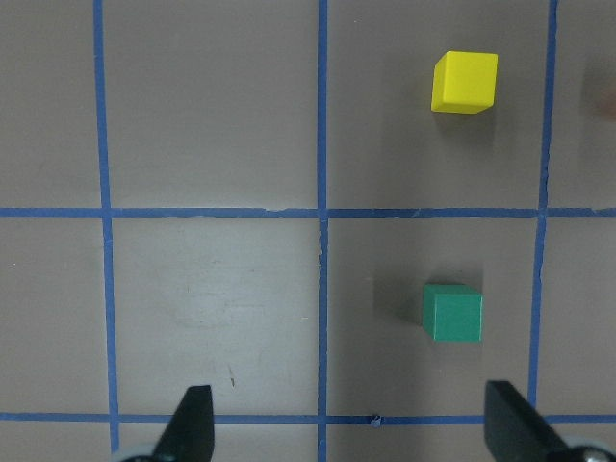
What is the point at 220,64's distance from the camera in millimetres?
476

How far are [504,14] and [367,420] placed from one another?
1.539 ft

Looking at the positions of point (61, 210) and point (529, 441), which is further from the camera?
point (61, 210)

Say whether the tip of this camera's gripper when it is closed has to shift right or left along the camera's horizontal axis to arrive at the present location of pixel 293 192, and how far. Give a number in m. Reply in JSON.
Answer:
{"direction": "left", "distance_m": 0.032}

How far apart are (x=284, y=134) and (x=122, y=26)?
20.5cm

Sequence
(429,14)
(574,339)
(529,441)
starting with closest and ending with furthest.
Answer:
1. (529,441)
2. (429,14)
3. (574,339)

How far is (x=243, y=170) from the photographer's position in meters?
0.49

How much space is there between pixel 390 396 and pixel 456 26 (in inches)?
16.21

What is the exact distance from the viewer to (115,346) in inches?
19.93

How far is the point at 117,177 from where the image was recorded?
0.49 metres

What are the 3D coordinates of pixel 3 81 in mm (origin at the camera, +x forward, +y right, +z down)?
(479, -331, -163)

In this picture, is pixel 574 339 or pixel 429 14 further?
pixel 574 339

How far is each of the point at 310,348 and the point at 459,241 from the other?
20.5 centimetres

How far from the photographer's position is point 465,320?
1.477ft

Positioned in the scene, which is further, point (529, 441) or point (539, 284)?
point (539, 284)

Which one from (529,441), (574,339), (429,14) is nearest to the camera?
(529,441)

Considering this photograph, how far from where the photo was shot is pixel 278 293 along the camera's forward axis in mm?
499

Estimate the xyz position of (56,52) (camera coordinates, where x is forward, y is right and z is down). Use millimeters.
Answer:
(475, -272, -193)

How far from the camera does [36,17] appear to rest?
18.59 inches

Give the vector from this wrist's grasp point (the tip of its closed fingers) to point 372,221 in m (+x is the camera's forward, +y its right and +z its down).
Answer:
(0.331, 0.055, -0.070)

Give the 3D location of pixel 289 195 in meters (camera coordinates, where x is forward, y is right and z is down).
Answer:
(0.489, -0.023, -0.041)

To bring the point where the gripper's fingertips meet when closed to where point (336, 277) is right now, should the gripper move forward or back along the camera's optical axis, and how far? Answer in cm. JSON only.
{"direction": "forward", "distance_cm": 33.7}

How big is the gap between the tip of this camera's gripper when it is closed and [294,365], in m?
0.36

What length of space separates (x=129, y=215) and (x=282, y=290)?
188 mm

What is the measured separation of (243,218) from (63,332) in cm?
24.3

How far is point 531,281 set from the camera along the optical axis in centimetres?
49.7

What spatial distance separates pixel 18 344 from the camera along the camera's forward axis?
506 mm
